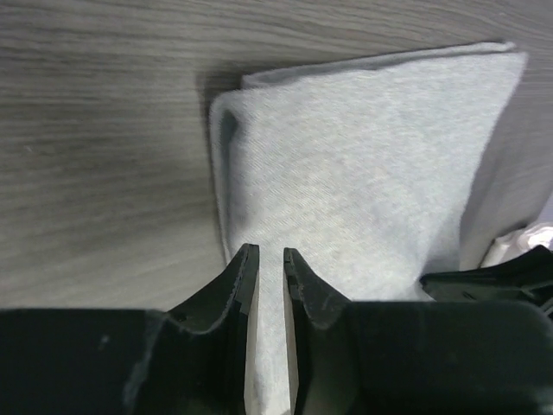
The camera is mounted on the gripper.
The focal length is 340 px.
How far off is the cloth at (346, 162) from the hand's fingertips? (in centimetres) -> 8.4
